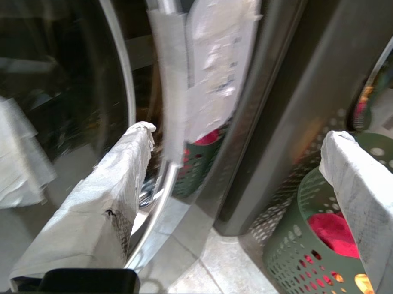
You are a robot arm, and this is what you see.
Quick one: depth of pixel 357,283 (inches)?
around 13.3 inches
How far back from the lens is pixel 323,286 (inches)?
around 15.5 inches
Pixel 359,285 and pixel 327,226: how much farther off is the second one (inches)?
around 9.5 inches
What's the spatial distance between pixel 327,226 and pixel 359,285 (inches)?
around 9.9 inches
